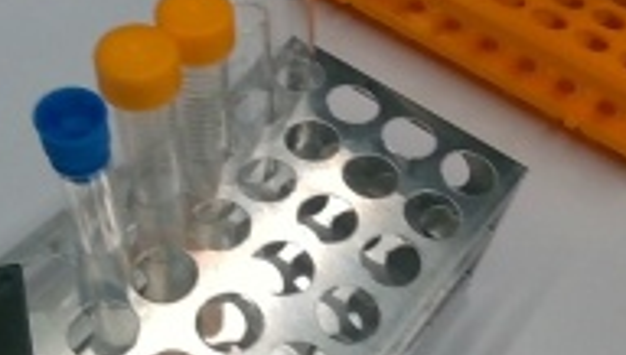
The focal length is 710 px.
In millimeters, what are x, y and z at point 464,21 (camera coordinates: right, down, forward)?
(73, -75, 350)

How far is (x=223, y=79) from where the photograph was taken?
20.0cm

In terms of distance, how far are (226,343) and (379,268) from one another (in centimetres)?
5.2

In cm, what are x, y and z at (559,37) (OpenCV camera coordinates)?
(11.3, -6.4, 33.2)

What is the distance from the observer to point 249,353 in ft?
0.609

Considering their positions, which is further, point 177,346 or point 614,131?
point 614,131

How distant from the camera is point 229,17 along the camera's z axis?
189 mm

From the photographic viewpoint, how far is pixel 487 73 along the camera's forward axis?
35.9 centimetres

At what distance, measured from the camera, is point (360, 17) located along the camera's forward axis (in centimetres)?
40.2

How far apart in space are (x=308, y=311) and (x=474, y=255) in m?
0.079

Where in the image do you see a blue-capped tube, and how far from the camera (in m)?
(73, 200), 0.179 m

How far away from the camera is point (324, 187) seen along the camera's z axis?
224 millimetres

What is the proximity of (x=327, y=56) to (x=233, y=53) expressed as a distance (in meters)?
0.077

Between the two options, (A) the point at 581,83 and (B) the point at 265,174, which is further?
(A) the point at 581,83

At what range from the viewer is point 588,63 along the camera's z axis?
32.4cm

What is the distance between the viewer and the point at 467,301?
0.292 meters

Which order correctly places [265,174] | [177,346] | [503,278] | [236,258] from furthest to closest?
1. [503,278]
2. [265,174]
3. [236,258]
4. [177,346]

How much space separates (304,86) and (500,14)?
5.15 inches
